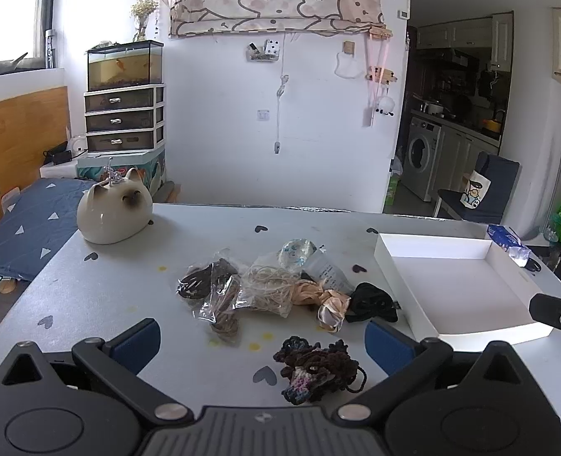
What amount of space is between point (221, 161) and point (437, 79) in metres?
3.27

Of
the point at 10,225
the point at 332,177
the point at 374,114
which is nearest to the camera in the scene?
the point at 10,225

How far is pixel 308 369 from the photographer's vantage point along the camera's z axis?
0.29 m

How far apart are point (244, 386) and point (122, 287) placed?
27.2cm

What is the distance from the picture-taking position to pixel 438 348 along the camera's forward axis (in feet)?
0.29

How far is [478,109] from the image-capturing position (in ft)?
8.50

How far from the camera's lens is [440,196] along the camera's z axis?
2102 millimetres

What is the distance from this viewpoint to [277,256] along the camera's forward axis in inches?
22.01

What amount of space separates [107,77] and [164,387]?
1.31m

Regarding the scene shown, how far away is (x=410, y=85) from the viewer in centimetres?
331.0

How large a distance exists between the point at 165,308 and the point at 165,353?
8.8cm

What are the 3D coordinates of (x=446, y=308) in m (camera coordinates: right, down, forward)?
(0.290, 0.134, 0.472)

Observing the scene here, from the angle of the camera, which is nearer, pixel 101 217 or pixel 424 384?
pixel 424 384

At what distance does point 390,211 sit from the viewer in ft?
9.13

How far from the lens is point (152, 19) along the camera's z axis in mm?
1120

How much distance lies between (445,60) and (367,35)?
2.10 metres

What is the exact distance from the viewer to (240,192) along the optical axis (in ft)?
5.25

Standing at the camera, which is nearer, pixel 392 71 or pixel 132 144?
pixel 132 144

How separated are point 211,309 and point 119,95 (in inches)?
44.46

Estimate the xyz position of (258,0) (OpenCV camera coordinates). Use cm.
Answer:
(-7.8, -102.7, 111.9)

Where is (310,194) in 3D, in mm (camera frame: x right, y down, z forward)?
(158, -174, 1626)

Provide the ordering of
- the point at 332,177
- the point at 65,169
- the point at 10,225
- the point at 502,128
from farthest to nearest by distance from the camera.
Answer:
the point at 502,128
the point at 332,177
the point at 65,169
the point at 10,225
